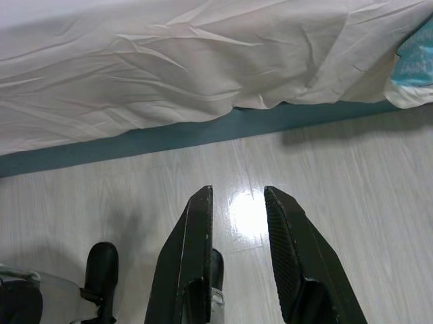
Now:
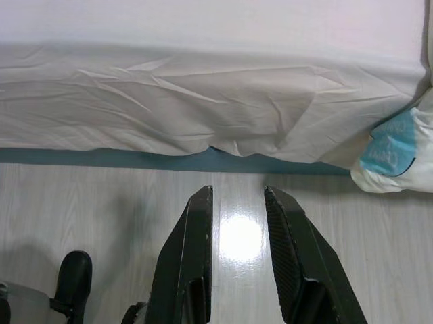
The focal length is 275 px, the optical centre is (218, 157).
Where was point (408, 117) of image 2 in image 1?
out of view
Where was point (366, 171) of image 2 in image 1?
[401, 87]
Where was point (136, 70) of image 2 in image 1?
[175, 23]
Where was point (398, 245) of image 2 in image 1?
[422, 171]
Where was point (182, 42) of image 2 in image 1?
out of view
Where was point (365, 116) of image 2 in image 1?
[392, 32]
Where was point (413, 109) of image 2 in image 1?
out of view
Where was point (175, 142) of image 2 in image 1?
[207, 103]
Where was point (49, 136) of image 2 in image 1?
[79, 125]
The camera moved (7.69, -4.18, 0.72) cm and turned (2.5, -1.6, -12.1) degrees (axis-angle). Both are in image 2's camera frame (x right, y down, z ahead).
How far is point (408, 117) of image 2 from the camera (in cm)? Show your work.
Same point in image 1: out of view, so can't triangulate
Depth by eye: about 31.5 cm
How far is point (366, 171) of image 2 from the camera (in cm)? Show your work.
Same point in image 1: (401, 87)
Lens distortion: small
Without the rotation = (401, 87) rotated by (-2.5, 1.6, 12.1) degrees = (420, 139)
Shift in x = 420 - 366 = 54 px
Pixels from centre = 420 - 218 = 202 px
Depth = (focal length * move right - pixels from centre * move ahead) / shift = (275 * 7.69 - 202 * 0.72) / 54 = (2114.75 - 145.44) / 54 = 1969.31 / 54 = 36.5 cm
